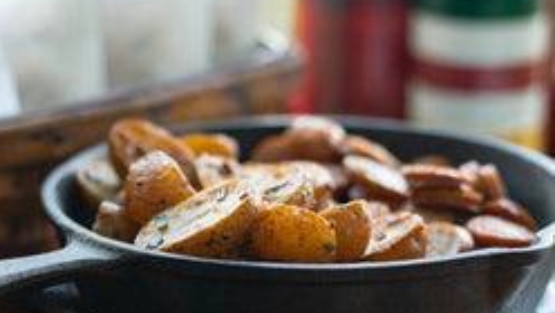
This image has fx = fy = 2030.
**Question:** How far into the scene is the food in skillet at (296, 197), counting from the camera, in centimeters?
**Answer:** 100.9 centimeters

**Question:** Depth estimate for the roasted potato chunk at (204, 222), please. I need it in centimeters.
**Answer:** 98.1 centimeters

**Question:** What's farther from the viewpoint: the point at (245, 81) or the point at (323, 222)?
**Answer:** The point at (245, 81)

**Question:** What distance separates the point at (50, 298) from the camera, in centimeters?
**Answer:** 106.1 centimeters

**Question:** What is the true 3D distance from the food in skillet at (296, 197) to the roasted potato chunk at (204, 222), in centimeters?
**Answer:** 5.5 centimeters

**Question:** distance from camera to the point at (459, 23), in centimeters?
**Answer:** 137.0 centimeters

